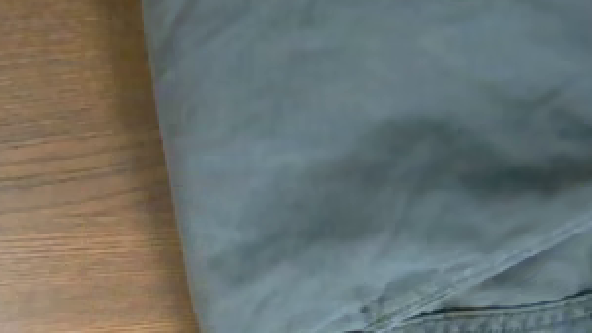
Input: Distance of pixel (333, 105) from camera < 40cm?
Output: Yes.
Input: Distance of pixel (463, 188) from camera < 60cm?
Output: Yes.
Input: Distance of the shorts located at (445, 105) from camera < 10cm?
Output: No.
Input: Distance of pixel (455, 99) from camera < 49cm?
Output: Yes.
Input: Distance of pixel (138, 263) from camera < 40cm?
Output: Yes.
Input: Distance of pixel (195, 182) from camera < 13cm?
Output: No.
